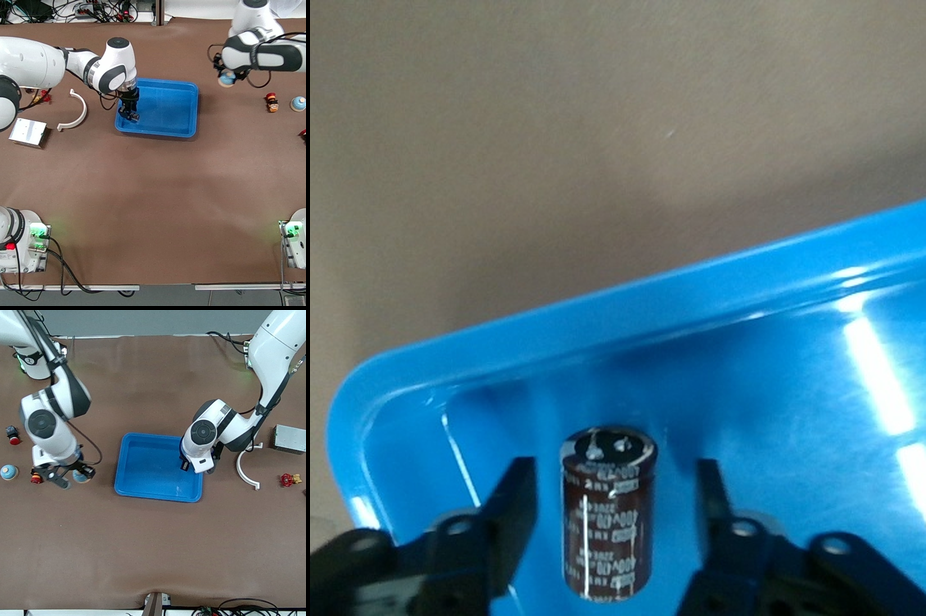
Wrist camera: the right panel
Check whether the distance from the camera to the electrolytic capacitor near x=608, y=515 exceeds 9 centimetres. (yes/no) Yes.
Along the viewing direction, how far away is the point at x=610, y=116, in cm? 14.9 centimetres.
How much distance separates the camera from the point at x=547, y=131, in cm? 15.4 centimetres.
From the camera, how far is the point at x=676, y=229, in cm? 15.2 centimetres.
